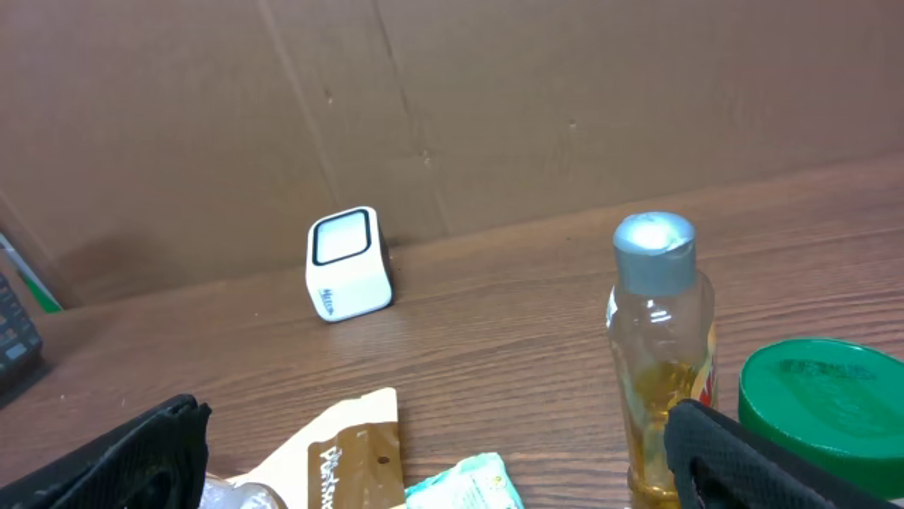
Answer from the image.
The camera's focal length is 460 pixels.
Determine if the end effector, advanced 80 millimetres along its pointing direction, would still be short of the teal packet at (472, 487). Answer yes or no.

yes

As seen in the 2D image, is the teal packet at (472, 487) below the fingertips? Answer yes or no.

yes

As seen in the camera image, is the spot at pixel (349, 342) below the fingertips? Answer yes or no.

no

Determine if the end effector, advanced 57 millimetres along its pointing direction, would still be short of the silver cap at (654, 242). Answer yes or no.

yes

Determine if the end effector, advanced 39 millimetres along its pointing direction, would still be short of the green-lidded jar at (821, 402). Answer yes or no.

yes

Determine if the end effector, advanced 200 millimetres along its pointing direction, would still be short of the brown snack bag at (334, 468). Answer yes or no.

no

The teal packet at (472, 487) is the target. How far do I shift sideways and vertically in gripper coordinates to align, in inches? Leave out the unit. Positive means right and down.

(0.5, 6.2)

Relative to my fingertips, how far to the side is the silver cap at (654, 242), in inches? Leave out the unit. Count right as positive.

3.1

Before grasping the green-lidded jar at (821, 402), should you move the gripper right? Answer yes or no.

yes

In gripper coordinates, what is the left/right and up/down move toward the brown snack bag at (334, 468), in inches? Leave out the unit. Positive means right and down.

(-2.9, 6.8)

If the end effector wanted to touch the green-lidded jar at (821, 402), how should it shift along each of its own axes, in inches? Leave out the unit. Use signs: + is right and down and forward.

(6.0, 2.4, 2.9)

